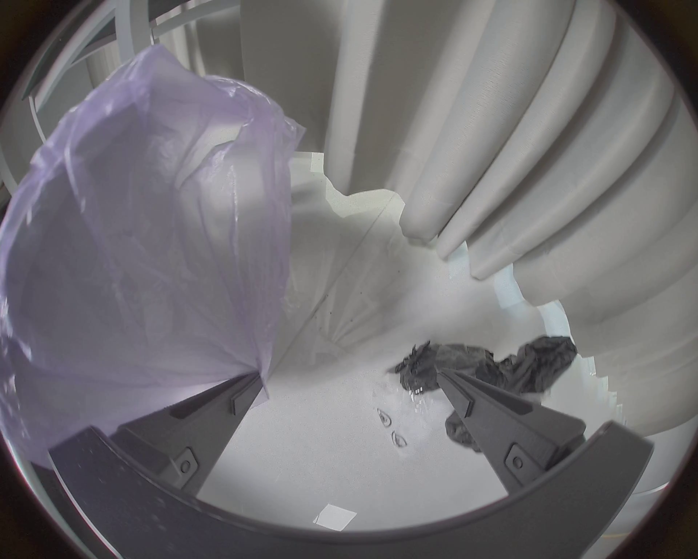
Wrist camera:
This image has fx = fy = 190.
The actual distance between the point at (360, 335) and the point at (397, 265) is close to 12.3 cm.
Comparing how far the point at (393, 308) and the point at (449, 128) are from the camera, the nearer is the point at (449, 128).
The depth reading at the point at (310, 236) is 28.7 cm.
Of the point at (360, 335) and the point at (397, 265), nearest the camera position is the point at (360, 335).
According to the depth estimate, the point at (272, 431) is 17.6 cm from the camera.
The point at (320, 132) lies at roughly 30.2 cm from the camera.
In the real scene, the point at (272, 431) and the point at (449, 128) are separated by 39.4 cm, point to point.
